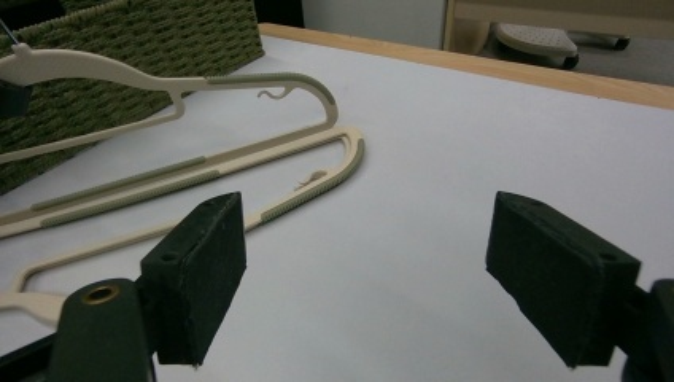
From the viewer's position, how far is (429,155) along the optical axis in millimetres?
308

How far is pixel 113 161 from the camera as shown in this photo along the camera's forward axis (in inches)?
13.92

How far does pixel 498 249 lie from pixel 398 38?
5.150 ft

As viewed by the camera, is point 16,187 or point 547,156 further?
point 16,187

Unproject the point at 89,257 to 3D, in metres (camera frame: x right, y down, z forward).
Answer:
(-0.188, 0.051, 0.262)

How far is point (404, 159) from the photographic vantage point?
30.7 centimetres

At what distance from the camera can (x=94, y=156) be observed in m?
0.36

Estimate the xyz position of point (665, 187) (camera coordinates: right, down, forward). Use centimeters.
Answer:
(24.1, -0.3, 25.2)

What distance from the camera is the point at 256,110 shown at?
397mm

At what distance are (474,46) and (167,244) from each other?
1.89m

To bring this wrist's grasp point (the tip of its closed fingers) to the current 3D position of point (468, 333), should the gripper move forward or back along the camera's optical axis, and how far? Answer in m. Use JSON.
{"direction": "forward", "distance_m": 0.079}

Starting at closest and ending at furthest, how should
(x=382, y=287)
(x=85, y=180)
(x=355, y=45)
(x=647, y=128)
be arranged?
1. (x=382, y=287)
2. (x=647, y=128)
3. (x=85, y=180)
4. (x=355, y=45)

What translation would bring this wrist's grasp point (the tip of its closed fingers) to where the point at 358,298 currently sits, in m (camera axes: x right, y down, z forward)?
(0.005, 0.060, 0.101)

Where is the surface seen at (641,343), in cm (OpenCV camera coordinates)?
(5.6, 2.8, 6.4)

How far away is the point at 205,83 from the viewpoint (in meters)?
0.29

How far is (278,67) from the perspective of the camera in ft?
1.57

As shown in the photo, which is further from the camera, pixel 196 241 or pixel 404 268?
pixel 404 268

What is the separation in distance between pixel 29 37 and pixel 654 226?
516 mm

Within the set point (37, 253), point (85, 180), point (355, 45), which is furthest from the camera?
point (355, 45)

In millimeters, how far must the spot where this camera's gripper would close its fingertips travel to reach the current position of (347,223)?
148

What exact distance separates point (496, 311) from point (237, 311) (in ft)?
0.51

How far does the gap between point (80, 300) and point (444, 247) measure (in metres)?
0.21

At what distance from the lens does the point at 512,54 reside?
1705mm

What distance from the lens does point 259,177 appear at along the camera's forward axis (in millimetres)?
310

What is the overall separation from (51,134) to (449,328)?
1.312ft

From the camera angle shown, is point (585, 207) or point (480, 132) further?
point (480, 132)

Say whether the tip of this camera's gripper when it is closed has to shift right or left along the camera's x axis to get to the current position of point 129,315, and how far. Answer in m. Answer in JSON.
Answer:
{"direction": "left", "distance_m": 0.043}
